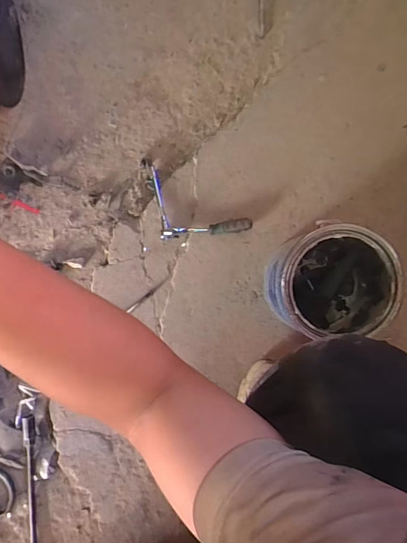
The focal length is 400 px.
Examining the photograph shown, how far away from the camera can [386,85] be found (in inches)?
25.78

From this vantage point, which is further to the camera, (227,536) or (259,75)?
(259,75)

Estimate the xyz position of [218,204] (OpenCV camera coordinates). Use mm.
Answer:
(25, -109, 652)

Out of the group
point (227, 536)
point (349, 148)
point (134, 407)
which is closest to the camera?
point (227, 536)

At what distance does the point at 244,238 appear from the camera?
662mm

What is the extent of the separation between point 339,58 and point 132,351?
61.8cm

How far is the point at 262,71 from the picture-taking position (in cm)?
67.8

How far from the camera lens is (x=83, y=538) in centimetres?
65.8

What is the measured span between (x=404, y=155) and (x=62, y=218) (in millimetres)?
575

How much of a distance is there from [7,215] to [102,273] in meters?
0.19

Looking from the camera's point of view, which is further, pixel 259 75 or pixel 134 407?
pixel 259 75

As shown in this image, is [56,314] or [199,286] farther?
[199,286]

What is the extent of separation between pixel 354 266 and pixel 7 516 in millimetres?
698

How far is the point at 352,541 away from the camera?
0.620 feet

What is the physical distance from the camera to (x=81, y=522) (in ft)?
2.16

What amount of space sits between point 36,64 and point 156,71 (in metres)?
0.20

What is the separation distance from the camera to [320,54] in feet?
2.18

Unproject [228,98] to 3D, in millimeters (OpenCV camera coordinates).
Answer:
(43, -297, 683)

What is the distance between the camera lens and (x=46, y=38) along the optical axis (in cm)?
66.5

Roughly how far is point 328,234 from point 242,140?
0.807ft

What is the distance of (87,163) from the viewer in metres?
0.67

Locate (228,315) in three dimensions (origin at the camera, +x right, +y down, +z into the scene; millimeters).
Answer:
(40, 73, 651)

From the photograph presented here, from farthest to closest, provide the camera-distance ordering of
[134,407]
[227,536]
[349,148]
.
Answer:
1. [349,148]
2. [134,407]
3. [227,536]
